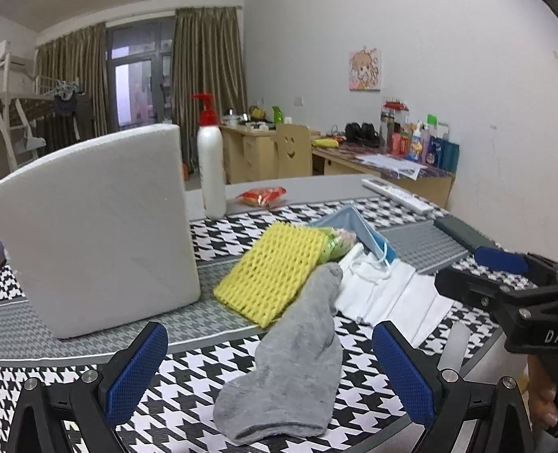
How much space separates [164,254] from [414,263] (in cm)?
29.3

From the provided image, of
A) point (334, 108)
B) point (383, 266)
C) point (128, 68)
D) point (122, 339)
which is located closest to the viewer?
point (122, 339)

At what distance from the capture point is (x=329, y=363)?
6.17 inches

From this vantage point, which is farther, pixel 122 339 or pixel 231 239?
pixel 231 239

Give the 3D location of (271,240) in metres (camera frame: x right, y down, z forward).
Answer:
(-0.008, 0.015, 0.257)

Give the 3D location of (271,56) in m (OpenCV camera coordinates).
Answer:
(-0.066, -2.042, 2.448)

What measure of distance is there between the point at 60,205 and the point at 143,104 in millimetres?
3959

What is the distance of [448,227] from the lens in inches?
14.47

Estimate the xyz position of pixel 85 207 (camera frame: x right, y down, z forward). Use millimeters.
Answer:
(-134, -17, 135)

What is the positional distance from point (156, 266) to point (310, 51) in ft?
7.56

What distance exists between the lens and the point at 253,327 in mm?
199

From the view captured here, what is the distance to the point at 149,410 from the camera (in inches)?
4.64

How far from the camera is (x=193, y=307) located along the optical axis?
0.22 metres

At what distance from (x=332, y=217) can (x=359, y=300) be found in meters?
0.12

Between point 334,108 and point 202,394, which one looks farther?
point 334,108

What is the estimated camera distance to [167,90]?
310.4 cm

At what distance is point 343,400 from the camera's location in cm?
13.6

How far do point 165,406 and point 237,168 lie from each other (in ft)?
8.58

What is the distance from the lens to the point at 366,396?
0.14 metres

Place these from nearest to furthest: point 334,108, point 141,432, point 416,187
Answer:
point 141,432 → point 416,187 → point 334,108

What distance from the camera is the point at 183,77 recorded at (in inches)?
117.38

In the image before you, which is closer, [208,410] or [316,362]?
[208,410]

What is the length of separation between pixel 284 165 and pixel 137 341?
1346mm
